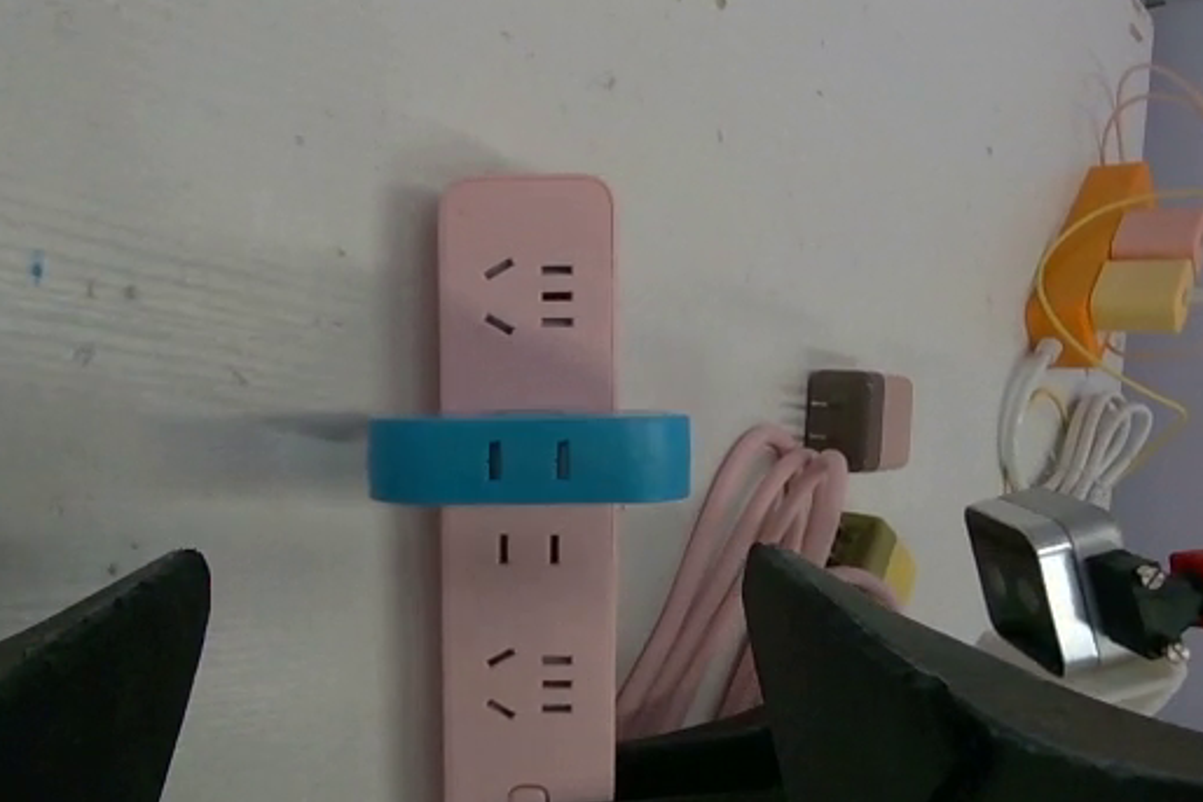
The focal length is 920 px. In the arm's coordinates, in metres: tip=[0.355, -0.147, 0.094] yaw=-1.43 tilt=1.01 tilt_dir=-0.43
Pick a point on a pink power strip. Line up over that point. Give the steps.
Pink power strip: pixel (525, 286)
Going straight down, the gripper lands at: (246, 497)
Gap right in the picture ≈ 0.057 m
Gap up in the picture ≈ 0.050 m
Picture right, in the arm's axes = (cos(yaw), sin(yaw)) = (cos(-1.43), sin(-1.43)) = (0.140, -0.990)
Picture up, in the arm's axes = (-sin(yaw), cos(yaw)) = (0.990, 0.140)
Move = gap right * picture right + gap up * picture up = 0.057 * (0.140, -0.990) + 0.050 * (0.990, 0.140) = (0.057, -0.049) m
Goal = tip + move = (0.355, -0.147) + (0.057, -0.049) = (0.412, -0.196) m
Distance to move = sqrt(0.057^2 + (-0.049)^2) = 0.075 m
Already lined up (within 0.02 m)? 0.075 >= 0.02, so no
